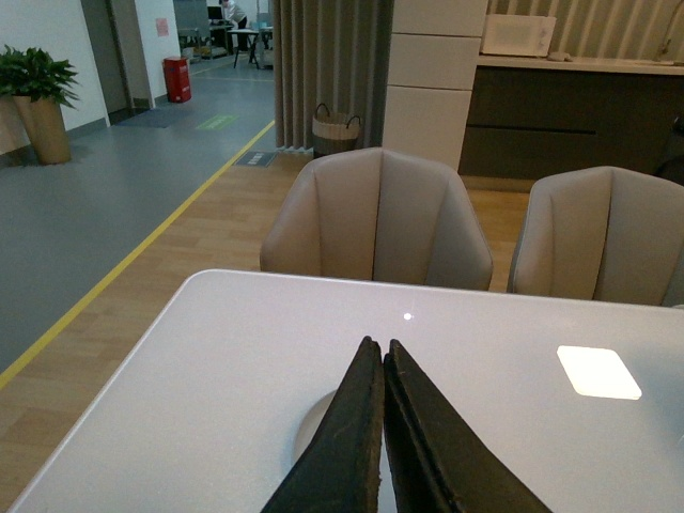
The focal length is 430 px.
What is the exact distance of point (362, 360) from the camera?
8.8 centimetres

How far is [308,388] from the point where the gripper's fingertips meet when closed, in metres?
0.490

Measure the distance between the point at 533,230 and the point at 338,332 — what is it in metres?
0.465

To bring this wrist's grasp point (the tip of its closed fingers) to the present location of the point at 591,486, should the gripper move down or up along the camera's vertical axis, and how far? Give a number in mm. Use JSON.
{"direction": "down", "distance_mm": 217}

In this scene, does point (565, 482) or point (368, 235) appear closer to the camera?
point (565, 482)

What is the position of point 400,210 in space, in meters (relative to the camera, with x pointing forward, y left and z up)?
(0.923, -0.126, 0.113)

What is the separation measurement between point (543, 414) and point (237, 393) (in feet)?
1.287

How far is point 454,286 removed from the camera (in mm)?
892

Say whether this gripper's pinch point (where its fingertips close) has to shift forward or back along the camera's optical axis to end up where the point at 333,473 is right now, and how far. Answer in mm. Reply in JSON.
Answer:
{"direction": "back", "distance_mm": 41}

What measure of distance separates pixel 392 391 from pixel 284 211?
2.753 ft

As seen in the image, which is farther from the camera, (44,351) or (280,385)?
(44,351)

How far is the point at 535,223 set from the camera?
0.860 meters

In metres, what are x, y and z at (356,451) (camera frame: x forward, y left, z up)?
(0.065, -0.002, -0.029)

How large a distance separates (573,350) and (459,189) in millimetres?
398

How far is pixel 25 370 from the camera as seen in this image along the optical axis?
1.558m

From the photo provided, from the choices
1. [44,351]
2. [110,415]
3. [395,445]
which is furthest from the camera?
[44,351]

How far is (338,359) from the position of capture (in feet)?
2.032

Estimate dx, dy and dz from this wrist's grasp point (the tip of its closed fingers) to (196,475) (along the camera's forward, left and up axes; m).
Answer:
(0.354, 0.166, -0.207)

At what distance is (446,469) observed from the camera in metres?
0.062

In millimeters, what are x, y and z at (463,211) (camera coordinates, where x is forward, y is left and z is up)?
(880, -251, 106)

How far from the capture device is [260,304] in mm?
740

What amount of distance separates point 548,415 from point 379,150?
2.044 feet

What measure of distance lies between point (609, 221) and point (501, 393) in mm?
550

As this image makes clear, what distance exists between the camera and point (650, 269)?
2.924 ft

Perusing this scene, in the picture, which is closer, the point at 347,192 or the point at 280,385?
the point at 280,385

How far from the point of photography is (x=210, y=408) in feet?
1.754

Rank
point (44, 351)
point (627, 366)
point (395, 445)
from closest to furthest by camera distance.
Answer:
point (395, 445) < point (627, 366) < point (44, 351)
